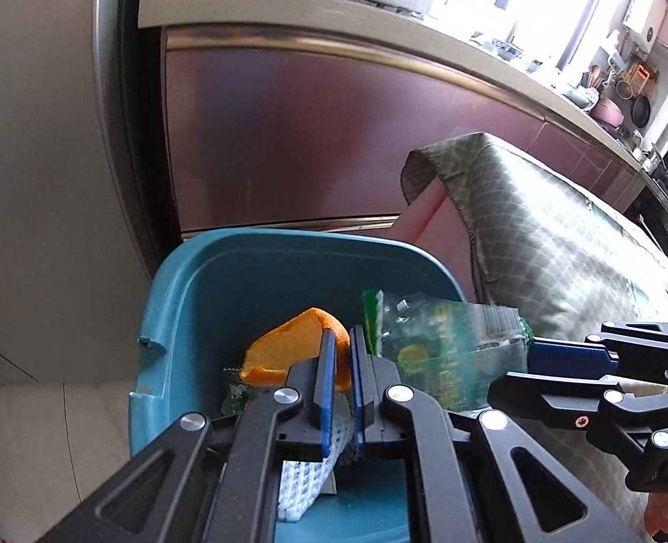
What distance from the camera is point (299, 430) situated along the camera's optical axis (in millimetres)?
69

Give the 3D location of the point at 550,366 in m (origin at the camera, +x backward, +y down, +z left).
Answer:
(-0.118, 0.049, -0.108)

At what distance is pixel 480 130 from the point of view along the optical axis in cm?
45.5

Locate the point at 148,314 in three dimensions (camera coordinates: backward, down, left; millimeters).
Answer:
(-137, 23, 98)

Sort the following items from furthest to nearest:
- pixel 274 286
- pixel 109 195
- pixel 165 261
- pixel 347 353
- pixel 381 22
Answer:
1. pixel 381 22
2. pixel 109 195
3. pixel 274 286
4. pixel 165 261
5. pixel 347 353

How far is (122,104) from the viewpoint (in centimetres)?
21.6

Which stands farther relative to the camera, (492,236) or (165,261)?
(492,236)

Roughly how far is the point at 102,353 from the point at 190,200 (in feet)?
1.18

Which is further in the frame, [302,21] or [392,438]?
[302,21]

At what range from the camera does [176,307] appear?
0.14 metres

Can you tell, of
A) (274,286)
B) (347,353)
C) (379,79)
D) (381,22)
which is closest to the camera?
(347,353)

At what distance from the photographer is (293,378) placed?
0.296 ft

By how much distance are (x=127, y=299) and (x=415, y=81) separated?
509mm

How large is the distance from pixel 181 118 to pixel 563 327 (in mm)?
407

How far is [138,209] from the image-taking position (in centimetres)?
32.0

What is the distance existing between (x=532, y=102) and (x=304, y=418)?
0.64 m

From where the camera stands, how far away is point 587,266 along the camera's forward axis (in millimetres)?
172

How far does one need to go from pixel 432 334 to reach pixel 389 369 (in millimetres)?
36

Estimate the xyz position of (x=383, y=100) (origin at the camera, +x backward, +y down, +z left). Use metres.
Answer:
(-0.362, -0.233, -0.066)

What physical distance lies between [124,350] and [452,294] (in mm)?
563

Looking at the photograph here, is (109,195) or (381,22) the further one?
(381,22)

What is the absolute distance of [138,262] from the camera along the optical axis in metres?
0.32

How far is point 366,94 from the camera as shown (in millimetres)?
347
